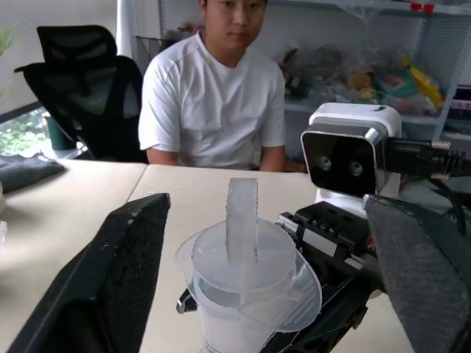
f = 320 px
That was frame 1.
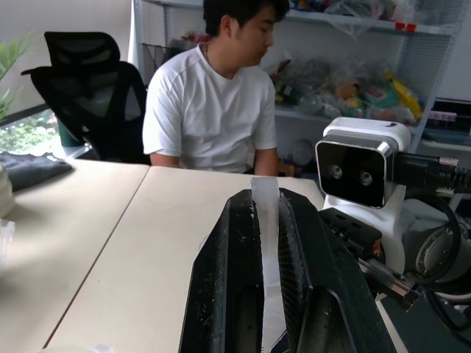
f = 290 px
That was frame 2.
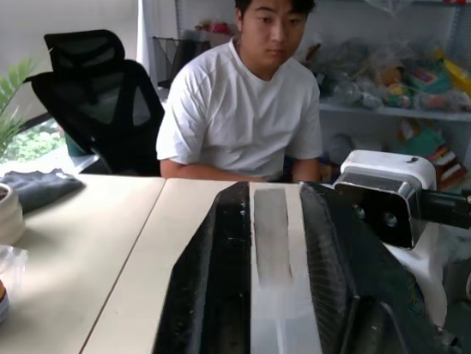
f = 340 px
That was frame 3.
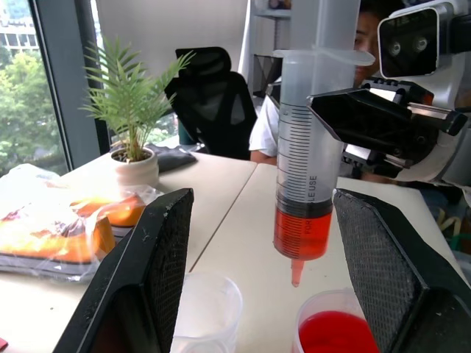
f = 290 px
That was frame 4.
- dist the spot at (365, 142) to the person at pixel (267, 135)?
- 83.5 centimeters
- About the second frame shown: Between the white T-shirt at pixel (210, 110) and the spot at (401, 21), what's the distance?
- 115.7 centimeters
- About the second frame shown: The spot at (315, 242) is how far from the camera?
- 6.9 centimeters
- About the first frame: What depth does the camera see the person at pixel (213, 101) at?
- 89.5 centimeters
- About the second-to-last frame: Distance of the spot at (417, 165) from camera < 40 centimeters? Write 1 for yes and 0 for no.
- 1
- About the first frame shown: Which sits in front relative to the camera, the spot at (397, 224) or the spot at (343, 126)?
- The spot at (397, 224)
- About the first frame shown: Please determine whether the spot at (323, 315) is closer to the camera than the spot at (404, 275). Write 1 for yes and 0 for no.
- 0
